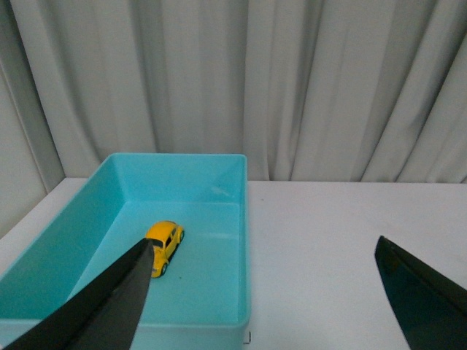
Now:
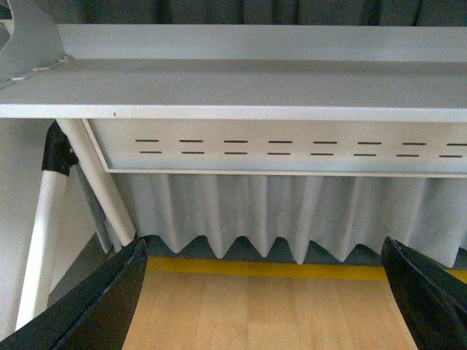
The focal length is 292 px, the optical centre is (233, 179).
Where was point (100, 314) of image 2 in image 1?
on the gripper
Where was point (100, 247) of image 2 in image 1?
hidden
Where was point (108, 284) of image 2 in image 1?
on the gripper
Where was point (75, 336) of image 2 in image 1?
on the gripper
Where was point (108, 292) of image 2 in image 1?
on the gripper
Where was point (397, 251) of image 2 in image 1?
on the gripper
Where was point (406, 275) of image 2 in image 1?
on the gripper
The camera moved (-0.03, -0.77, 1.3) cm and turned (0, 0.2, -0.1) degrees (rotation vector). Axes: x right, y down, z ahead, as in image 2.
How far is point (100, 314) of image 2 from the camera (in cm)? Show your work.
Match in image 1: it moves with the camera, so can't triangulate
Depth: about 7.1 cm
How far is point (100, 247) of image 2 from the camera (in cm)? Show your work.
Match in image 1: hidden, so can't triangulate
Depth: about 76.5 cm
